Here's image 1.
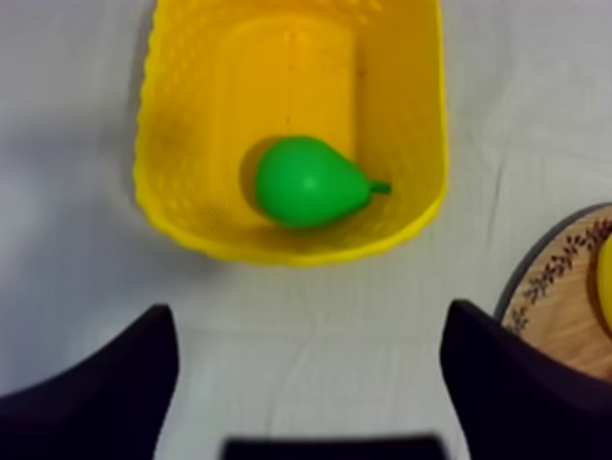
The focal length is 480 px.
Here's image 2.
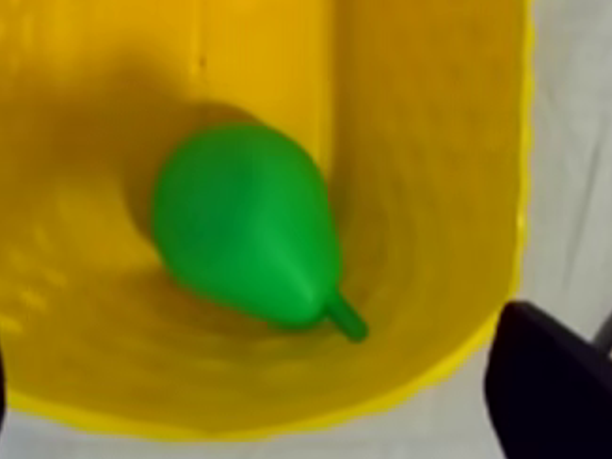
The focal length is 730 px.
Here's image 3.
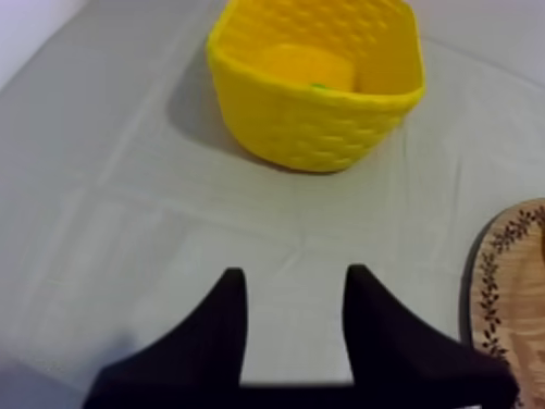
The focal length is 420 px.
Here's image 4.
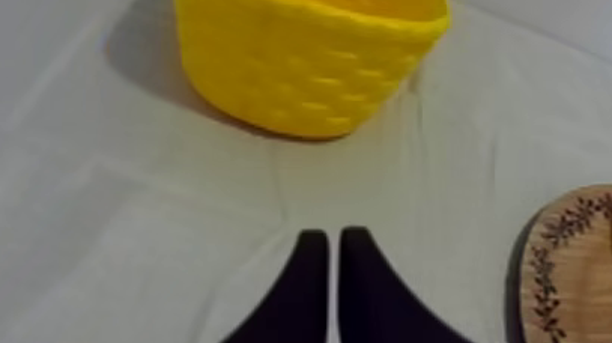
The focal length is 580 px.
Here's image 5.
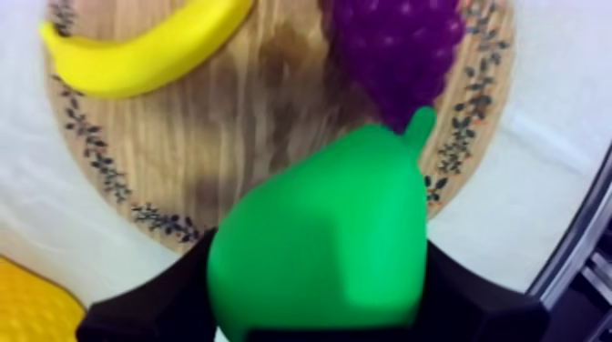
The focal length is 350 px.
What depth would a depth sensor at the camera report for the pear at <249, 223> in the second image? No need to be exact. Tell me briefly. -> 25 centimeters or so.
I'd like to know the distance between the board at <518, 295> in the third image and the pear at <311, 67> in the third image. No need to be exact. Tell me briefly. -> Roughly 35 centimeters.
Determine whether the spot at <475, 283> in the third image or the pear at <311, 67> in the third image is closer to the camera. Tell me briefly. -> Should be the spot at <475, 283> in the third image.
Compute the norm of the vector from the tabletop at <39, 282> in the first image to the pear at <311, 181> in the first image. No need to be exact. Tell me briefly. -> ~26 centimeters
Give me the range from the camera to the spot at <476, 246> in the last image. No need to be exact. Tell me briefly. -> Close to 26 centimeters.
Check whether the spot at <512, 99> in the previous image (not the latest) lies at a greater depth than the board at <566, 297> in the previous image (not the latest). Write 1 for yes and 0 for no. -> 1
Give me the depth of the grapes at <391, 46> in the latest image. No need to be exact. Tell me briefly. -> Around 17 centimeters.
